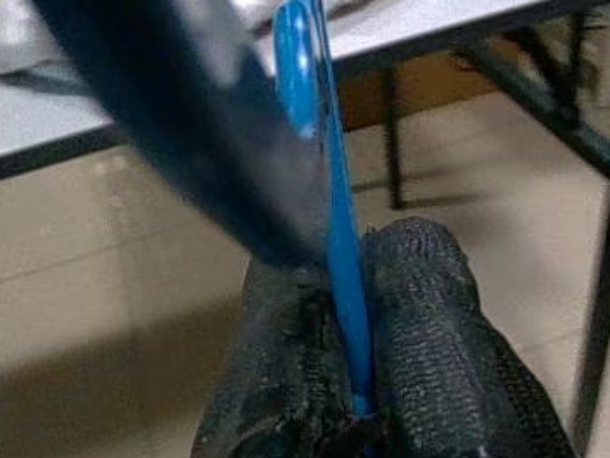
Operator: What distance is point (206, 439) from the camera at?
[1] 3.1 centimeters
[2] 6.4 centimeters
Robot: [2]
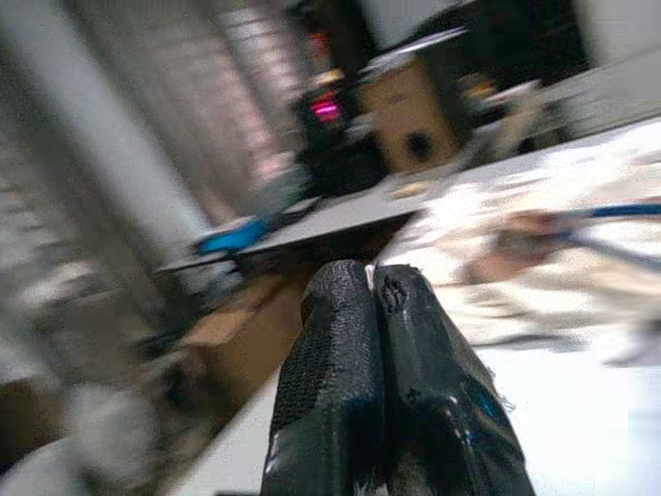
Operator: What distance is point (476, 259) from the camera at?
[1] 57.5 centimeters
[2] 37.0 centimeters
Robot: [1]
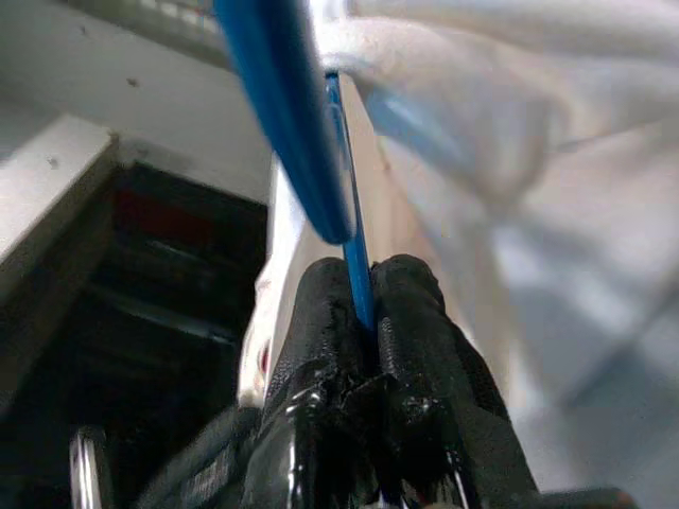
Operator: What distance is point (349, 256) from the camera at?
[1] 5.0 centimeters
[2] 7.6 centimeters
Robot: [2]
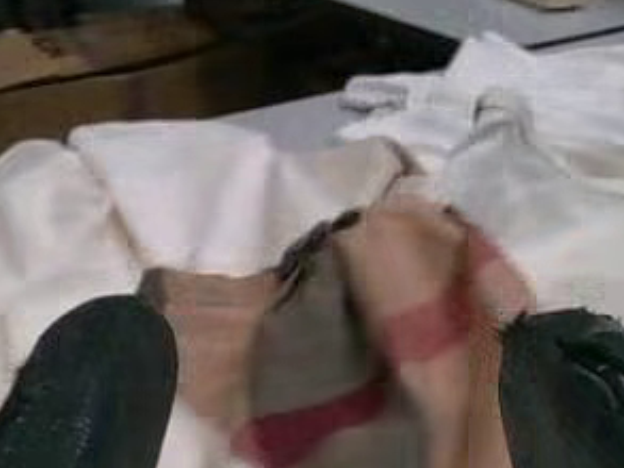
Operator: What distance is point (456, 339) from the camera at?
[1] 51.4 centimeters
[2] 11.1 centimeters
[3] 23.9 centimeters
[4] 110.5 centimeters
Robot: [3]
